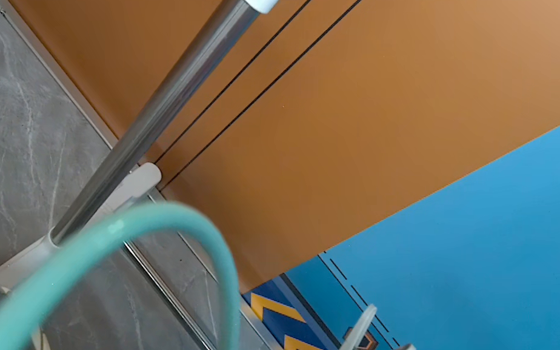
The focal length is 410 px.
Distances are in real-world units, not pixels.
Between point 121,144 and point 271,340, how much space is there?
0.439 m

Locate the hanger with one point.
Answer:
(80, 262)

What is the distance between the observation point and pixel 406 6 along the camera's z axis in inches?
16.77

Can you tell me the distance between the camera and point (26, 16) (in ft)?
1.906

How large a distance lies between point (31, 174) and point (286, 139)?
321 millimetres

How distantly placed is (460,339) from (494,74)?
1.041 feet

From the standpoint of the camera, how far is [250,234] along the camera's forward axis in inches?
23.81

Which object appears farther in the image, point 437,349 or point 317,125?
point 437,349

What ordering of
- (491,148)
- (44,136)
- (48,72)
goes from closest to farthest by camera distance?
(491,148), (44,136), (48,72)

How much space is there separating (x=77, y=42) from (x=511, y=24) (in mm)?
531

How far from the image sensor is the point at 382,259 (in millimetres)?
551

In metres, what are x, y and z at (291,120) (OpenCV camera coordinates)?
(0.010, -0.062, 0.510)

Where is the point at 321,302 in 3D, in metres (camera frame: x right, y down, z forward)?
(0.055, 0.175, 0.613)

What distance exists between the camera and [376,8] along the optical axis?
1.422 ft

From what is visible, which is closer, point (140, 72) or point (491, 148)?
point (491, 148)

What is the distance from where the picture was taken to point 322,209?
21.55 inches

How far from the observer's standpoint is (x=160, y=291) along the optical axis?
51.0cm

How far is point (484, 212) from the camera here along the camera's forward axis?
48.8 centimetres
